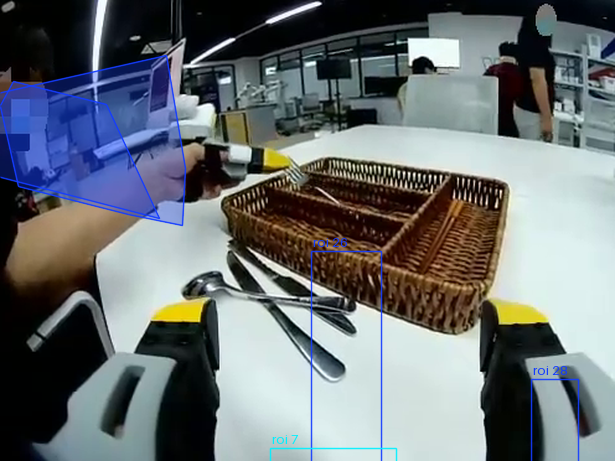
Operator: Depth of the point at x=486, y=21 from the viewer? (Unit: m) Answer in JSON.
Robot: {"answer_m": 2.60}
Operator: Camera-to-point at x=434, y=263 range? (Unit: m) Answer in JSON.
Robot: {"answer_m": 0.26}
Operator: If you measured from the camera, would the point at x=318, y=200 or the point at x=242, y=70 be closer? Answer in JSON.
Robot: {"answer": "point at x=318, y=200"}
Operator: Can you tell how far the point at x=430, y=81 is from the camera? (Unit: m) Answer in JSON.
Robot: {"answer_m": 0.99}
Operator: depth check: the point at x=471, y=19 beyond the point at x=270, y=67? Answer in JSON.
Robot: {"answer": false}
